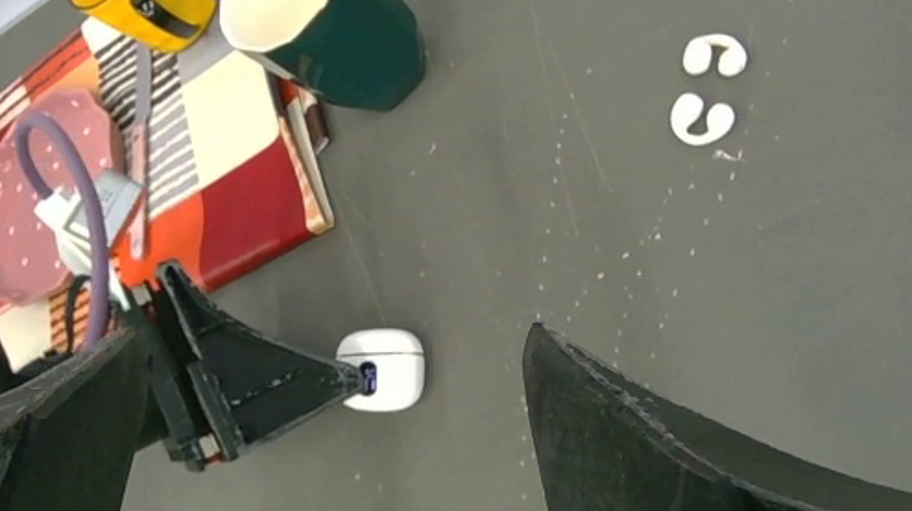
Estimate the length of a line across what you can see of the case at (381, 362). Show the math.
True size ≈ 4.5 cm
Endpoints: (381, 329), (381, 412)
Size in pixels = 412 - 329 = 83 px
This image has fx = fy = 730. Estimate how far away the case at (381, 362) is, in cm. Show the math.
Distance = focal length * true size / size in pixels = 730 * 4.5 / 83 = 39.6 cm
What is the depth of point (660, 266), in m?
0.348
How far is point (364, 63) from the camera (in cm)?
40.5
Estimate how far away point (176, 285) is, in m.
0.346
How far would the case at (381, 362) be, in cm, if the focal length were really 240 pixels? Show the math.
Distance = focal length * true size / size in pixels = 240 * 4.5 / 83 = 13.0 cm
